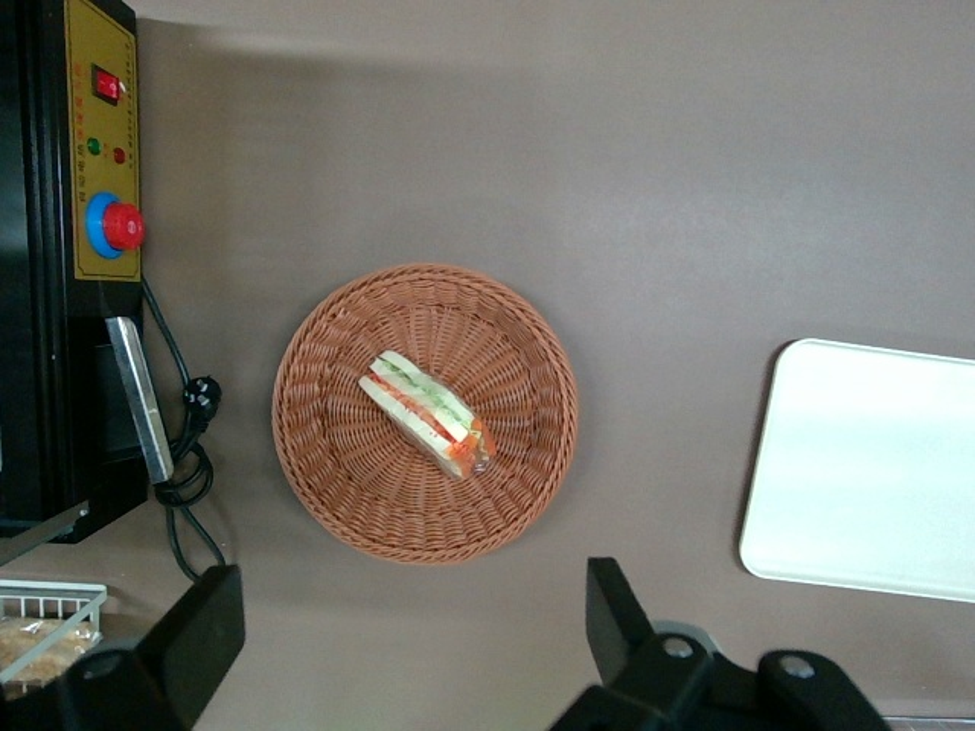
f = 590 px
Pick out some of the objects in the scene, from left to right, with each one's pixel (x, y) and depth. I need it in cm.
white plastic basket: [72, 603]; 62.6 cm
black control box: [72, 235]; 47.5 cm
round wicker basket: [342, 457]; 60.8 cm
wrapped sandwich: [422, 407]; 52.4 cm
white tray: [864, 472]; 63.3 cm

